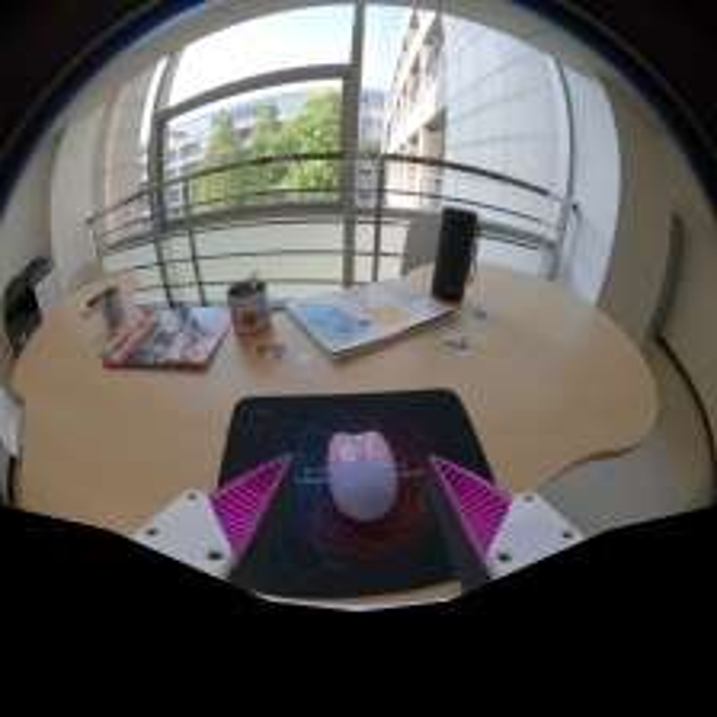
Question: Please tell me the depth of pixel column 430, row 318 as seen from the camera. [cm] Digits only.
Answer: 52.0

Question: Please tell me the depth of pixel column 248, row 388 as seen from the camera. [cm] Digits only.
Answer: 36.9

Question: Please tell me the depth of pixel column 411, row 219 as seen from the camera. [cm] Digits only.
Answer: 157.1

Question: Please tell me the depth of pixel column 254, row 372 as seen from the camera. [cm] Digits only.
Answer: 39.6

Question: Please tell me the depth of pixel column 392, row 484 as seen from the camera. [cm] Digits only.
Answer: 23.4

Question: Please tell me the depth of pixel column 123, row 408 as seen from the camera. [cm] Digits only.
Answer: 31.1

